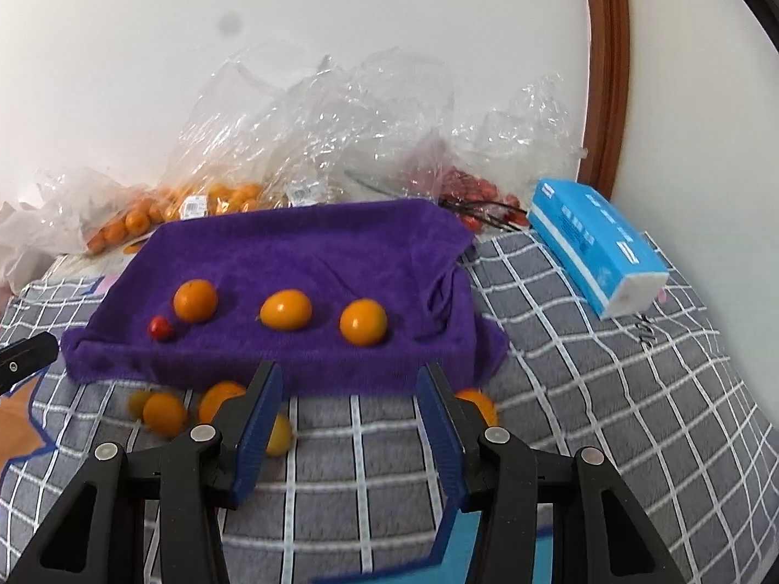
estimated width of the oval orange fruit near (286,310) ... 0.043 m
front-most of the purple towel, the small red fruit near (160,328) ... The small red fruit
viewer distance to the blue tissue pack ... 0.235 m
